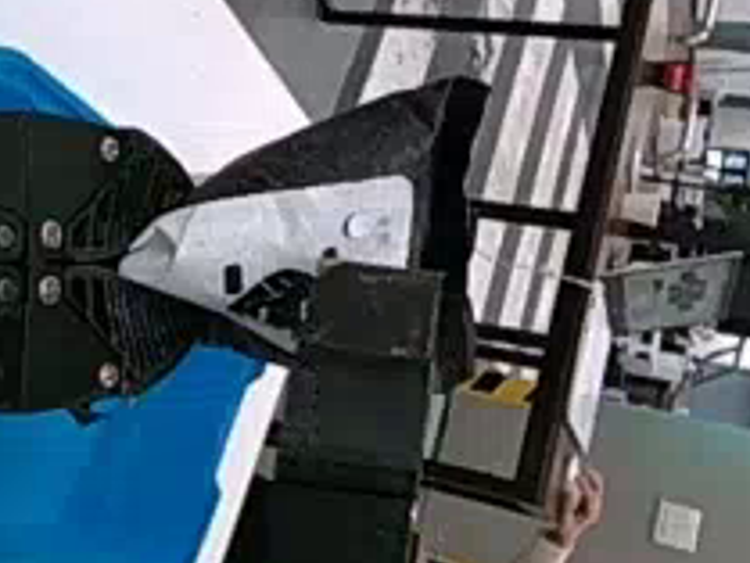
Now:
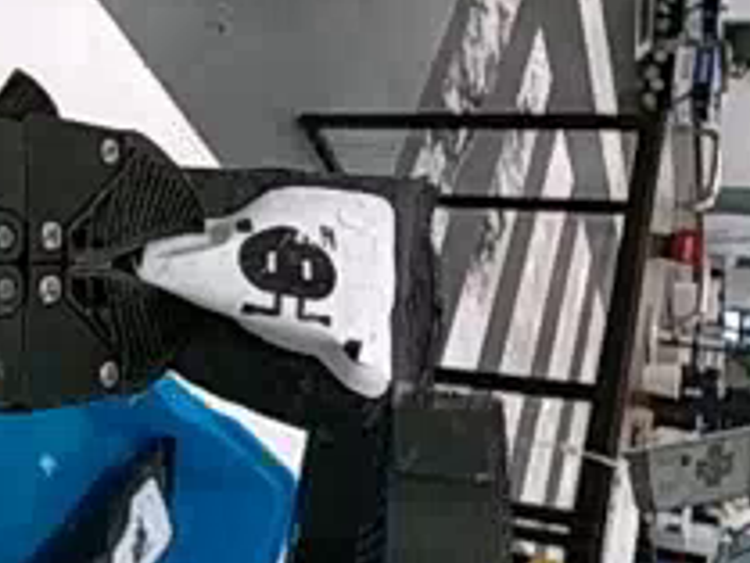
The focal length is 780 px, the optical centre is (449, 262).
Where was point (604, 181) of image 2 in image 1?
[596, 5]
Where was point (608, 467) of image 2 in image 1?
[584, 290]
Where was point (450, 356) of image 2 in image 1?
hidden
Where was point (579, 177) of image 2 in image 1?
[571, 1]
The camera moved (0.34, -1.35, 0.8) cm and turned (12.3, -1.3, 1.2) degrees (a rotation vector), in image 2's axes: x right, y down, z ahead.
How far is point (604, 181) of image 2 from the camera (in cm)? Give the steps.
Match in image 1: (596, 5)
Lens distortion: small
With the camera's turn undone = (596, 5) rotated by (-12.3, 1.3, -1.2) degrees = (604, 177)
Shift in y = 177 − 181 = -4 px, too small to triangulate
Depth ≈ 592.9 cm
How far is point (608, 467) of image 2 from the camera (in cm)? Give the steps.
Match in image 1: (584, 290)
Lens distortion: small
With the camera's turn undone = (584, 290) rotated by (-12.3, 1.3, -1.2) degrees = (609, 459)
Shift in y = 459 − 467 = -8 px, too small to triangulate
Depth ≈ 126.8 cm
